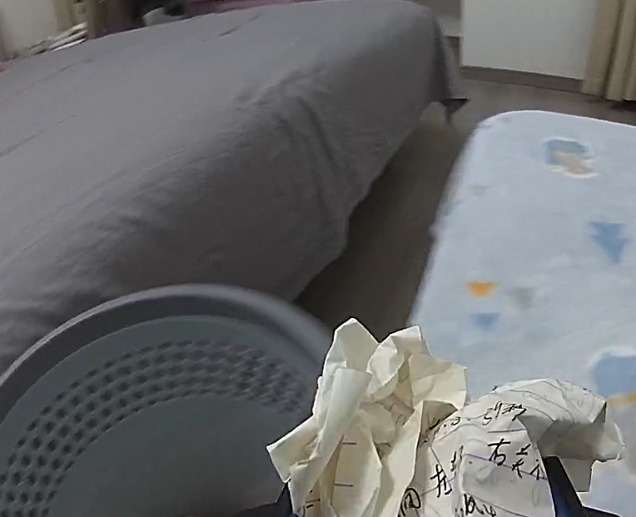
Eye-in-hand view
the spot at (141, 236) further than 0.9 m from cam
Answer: no
